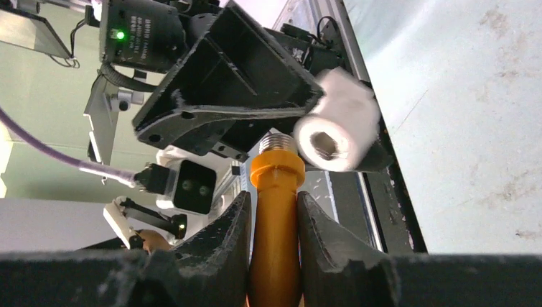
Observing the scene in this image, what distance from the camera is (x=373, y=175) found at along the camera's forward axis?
0.433 meters

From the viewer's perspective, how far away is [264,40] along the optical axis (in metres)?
0.161

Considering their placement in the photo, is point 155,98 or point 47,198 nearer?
point 155,98

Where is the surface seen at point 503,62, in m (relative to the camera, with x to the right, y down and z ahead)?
(0.228, -0.089, 0.297)

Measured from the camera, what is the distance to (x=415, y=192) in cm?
36.9

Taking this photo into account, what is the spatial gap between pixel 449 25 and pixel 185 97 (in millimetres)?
331

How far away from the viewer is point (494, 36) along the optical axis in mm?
308

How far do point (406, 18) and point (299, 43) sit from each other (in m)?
0.151

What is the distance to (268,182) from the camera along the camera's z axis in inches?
5.42

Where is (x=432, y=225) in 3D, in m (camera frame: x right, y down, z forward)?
(0.183, 0.081, 0.343)

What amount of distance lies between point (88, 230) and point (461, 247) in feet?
7.042

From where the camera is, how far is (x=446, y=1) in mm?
363

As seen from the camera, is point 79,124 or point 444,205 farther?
point 79,124

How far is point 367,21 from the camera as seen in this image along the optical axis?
490 mm

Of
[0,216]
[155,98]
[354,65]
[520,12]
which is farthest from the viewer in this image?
[0,216]

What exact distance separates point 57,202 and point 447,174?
2262 millimetres

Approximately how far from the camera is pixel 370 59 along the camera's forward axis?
0.472 meters

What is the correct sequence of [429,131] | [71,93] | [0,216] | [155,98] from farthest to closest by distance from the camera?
[0,216], [71,93], [429,131], [155,98]

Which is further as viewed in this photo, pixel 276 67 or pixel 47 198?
pixel 47 198

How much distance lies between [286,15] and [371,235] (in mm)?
573

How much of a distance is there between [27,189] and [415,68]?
7.219ft

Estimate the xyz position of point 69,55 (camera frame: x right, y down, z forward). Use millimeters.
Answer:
(-523, -255, 805)

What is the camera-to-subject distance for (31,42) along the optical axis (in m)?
0.728
